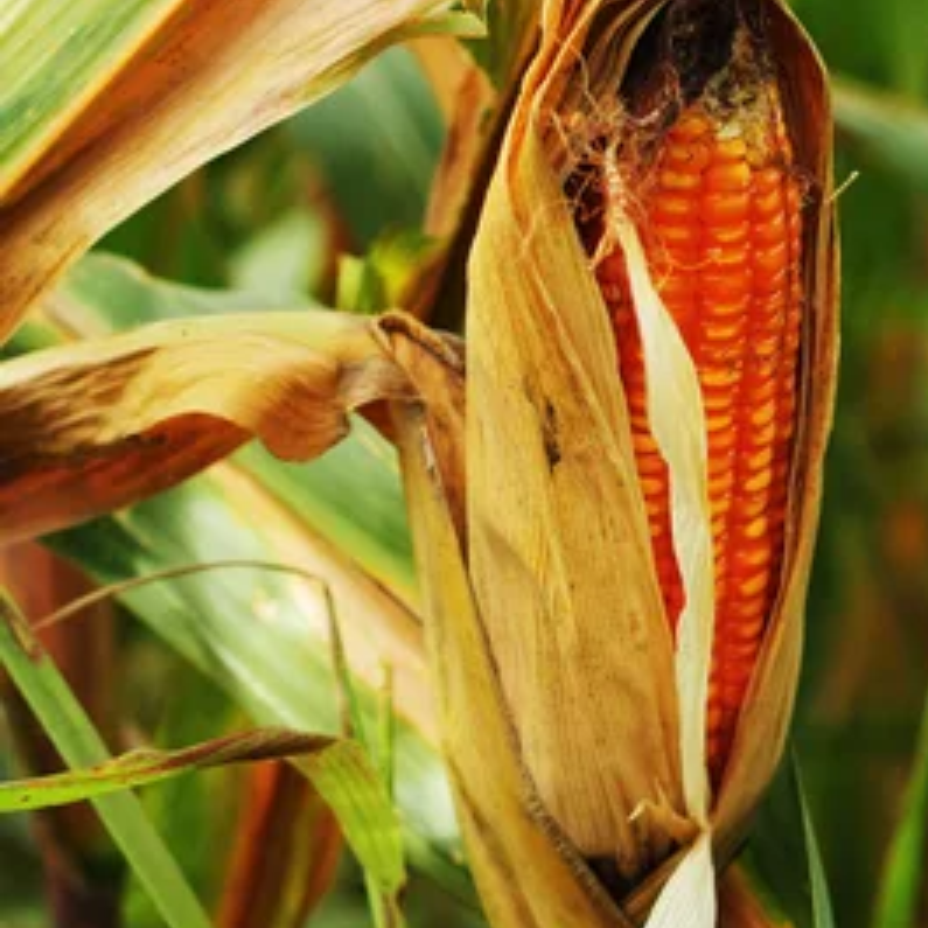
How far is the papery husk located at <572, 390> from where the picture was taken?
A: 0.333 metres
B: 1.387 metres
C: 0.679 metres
C
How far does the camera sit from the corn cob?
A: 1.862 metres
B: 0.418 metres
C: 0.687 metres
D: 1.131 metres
C
